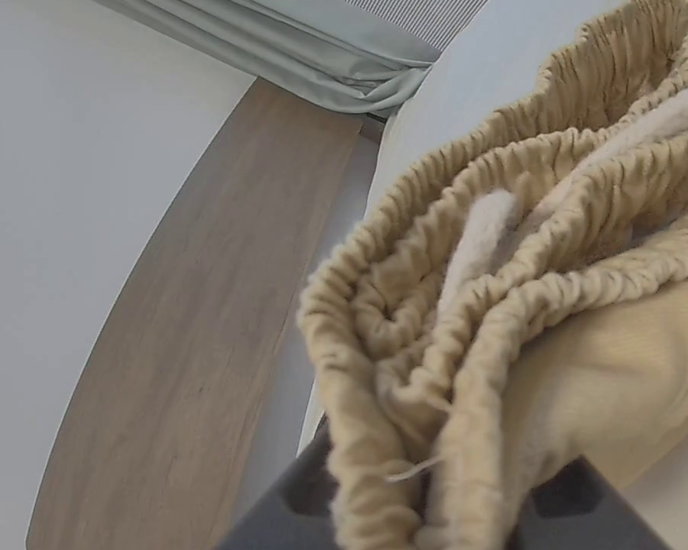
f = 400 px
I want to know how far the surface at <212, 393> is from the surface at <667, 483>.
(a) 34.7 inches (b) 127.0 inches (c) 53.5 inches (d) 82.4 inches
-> a
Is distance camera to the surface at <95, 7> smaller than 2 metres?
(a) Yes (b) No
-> a
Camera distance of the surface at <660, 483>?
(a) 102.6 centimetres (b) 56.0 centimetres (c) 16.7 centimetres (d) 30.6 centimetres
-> c
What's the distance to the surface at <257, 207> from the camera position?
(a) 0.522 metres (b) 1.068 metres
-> b
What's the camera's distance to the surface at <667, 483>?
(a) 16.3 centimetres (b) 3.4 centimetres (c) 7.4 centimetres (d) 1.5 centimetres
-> a
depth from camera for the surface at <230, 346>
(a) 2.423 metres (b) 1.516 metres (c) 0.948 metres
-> c
